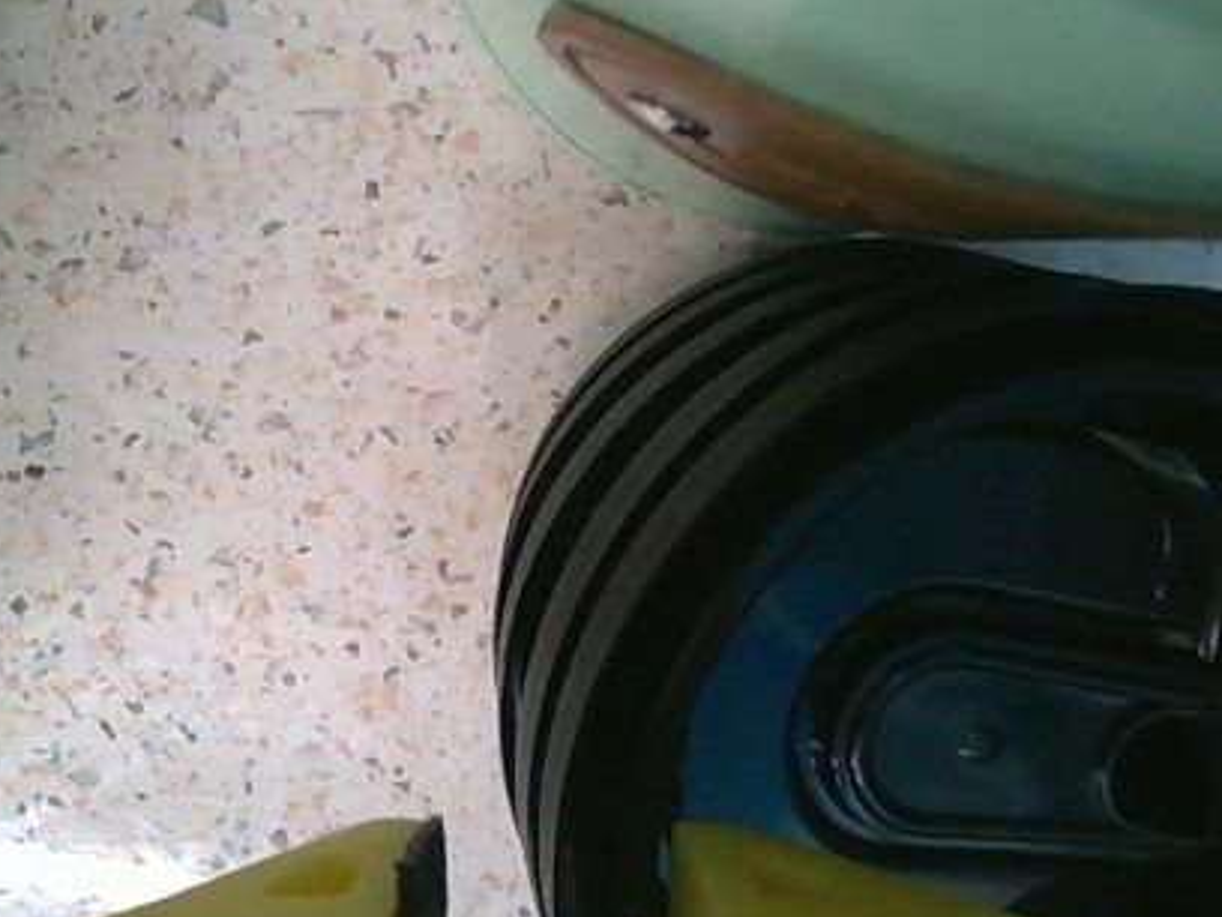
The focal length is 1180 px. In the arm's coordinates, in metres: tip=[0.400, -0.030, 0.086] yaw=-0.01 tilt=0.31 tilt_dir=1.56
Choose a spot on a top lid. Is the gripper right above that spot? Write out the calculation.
Top lid: at (1007, 663)
Spot straight below the gripper: (548, 849)
Gap right in the picture ≈ 0.043 m
Gap up in the picture ≈ 0.010 m
Picture right, in the arm's axes = (cos(yaw), sin(yaw)) = (cos(-0.01), sin(-0.01)) = (1.000, -0.010)
Picture up, in the arm's axes = (-sin(yaw), cos(yaw)) = (0.010, 1.000)
Move = gap right × picture right + gap up × picture up = 0.043 × (1.000, -0.010) + 0.010 × (0.010, 1.000) = (0.043, 0.010) m
New position = tip + move = (0.400, -0.030) + (0.043, 0.010) = (0.443, -0.020) m
Length of the move = √(0.043² + 0.010²) = 0.044 m
Lined up (within 0.02 m)? 0.044 ≥ 0.02, so no
